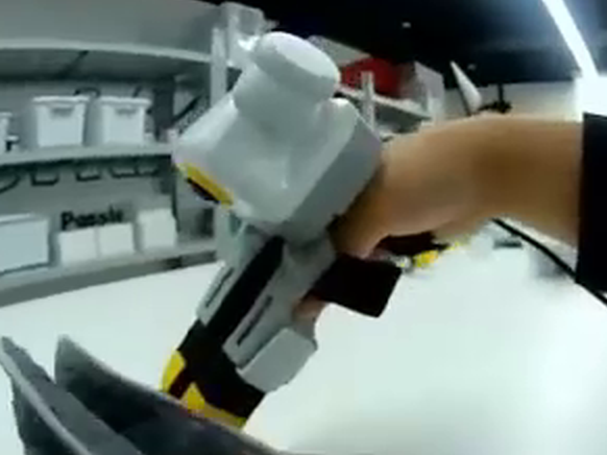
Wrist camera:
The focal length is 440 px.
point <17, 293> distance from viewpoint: 222.2 cm.
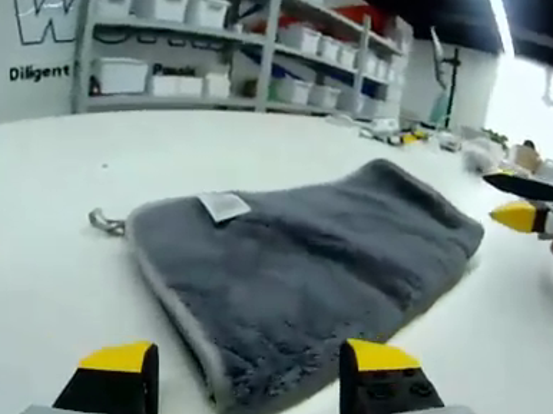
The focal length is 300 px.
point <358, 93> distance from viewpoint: 355.2 cm.
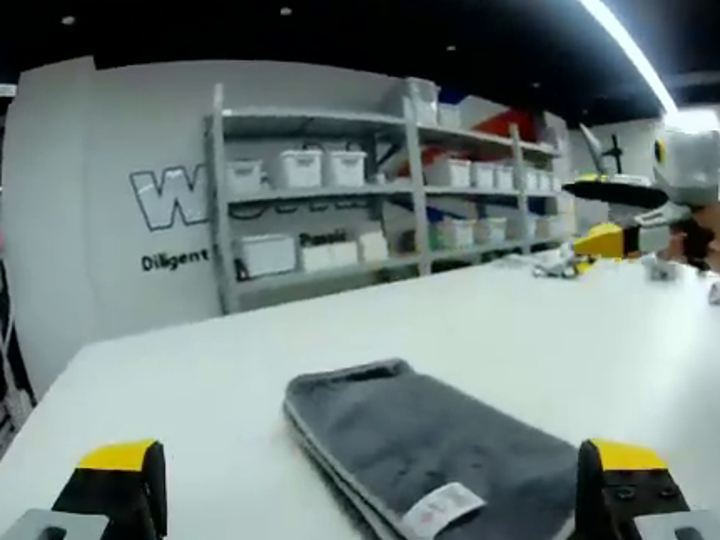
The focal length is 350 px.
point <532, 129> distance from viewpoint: 458.9 cm.
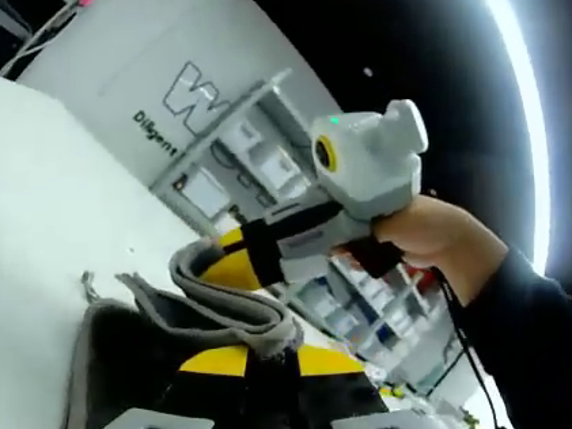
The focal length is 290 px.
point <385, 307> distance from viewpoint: 360.7 cm.
